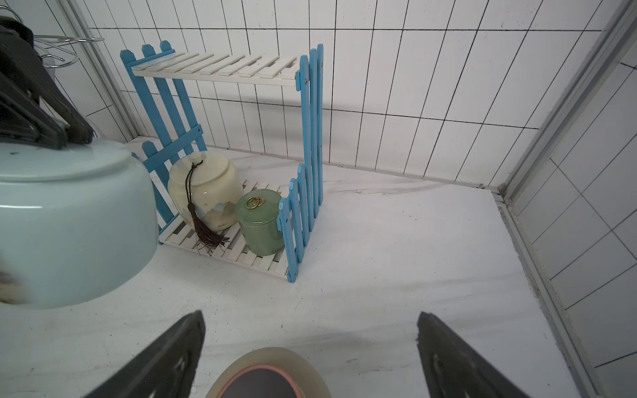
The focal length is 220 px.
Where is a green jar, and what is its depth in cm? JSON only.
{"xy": [257, 205], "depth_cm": 35.9}
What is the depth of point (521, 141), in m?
0.485
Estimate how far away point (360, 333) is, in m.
0.325
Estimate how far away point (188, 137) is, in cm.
48.2
